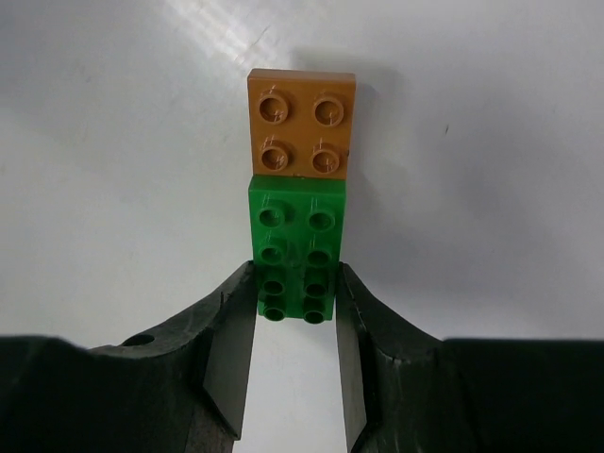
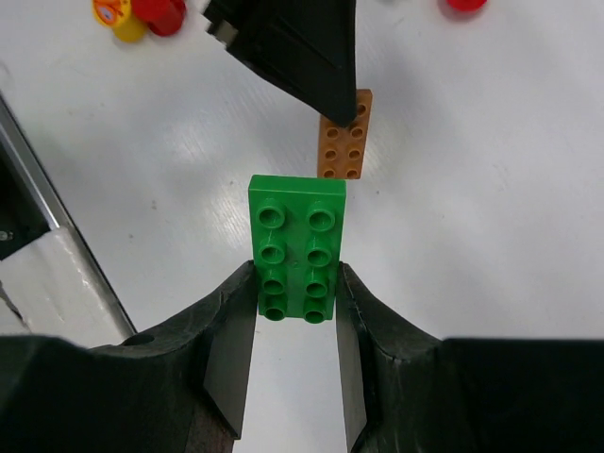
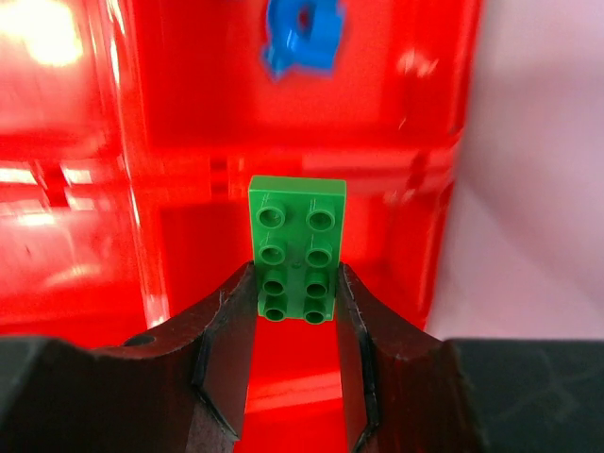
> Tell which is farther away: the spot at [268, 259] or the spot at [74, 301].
spot at [74, 301]
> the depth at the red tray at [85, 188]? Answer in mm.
143
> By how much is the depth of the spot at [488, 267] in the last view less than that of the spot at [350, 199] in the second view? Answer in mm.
132
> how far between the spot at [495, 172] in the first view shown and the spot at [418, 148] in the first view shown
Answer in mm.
29
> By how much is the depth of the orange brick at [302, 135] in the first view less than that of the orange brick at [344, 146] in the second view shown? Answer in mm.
131
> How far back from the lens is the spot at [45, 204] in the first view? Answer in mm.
178
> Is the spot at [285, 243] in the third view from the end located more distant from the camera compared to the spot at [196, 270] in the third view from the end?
Nope.
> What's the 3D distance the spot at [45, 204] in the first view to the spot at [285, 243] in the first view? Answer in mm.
132
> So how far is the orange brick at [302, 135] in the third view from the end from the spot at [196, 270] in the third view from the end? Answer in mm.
104
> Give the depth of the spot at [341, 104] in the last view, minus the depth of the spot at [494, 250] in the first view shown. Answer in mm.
75
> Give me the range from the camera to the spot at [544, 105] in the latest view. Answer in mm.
179
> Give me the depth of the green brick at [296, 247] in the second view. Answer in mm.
130
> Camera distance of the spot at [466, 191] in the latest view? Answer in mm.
238
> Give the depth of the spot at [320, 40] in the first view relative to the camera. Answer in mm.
119
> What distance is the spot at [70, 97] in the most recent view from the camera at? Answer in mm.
195
